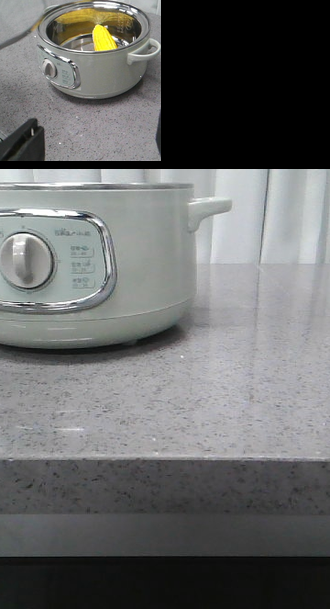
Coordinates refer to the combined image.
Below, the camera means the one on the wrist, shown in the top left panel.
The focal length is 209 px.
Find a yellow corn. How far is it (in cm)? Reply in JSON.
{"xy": [103, 38], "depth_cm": 46.3}
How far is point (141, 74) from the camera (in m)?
0.449
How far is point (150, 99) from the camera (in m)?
0.454
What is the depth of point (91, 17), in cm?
54.2
